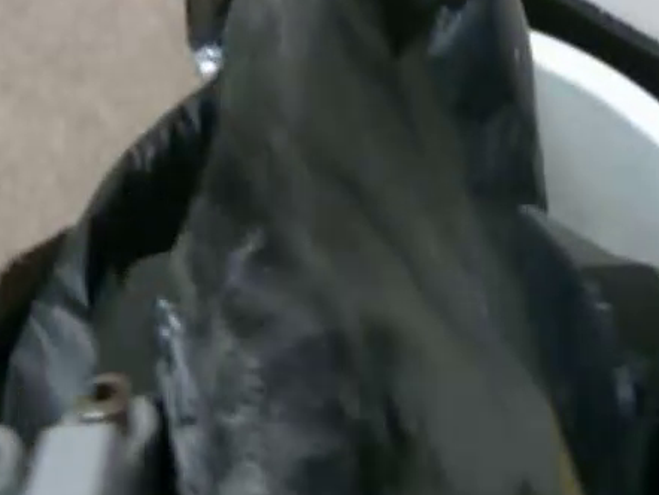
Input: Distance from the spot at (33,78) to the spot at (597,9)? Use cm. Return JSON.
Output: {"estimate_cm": 49.4}
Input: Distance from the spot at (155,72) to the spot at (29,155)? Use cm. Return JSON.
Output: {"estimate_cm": 12.2}
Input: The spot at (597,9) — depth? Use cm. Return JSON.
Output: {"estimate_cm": 57.9}
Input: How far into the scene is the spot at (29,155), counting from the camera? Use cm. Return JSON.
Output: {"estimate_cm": 62.9}
